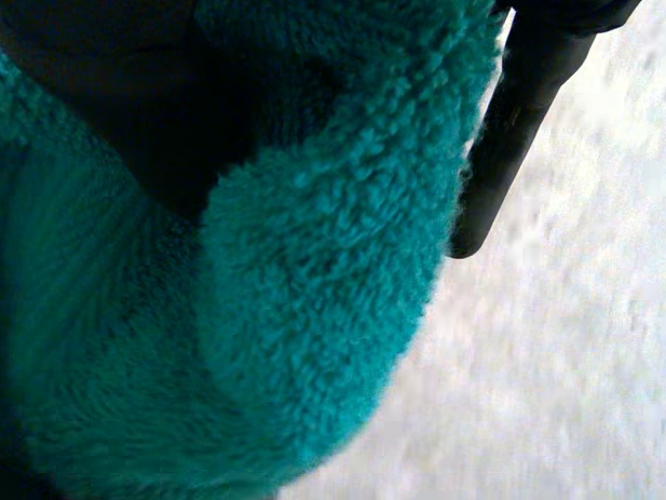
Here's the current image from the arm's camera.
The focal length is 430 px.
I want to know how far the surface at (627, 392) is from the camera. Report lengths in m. 0.560 m
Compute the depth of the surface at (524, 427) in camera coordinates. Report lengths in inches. 21.0 in
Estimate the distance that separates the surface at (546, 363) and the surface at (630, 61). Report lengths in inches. 17.1 in
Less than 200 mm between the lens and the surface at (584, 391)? no
